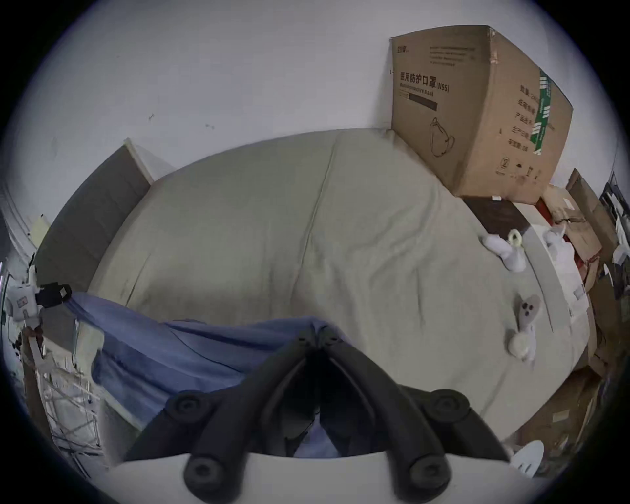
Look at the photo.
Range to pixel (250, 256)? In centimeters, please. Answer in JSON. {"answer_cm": 37.0}
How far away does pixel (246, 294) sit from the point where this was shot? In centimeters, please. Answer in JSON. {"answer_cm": 31.9}
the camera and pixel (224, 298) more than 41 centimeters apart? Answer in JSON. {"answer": false}
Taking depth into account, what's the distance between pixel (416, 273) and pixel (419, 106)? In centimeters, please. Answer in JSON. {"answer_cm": 61.3}
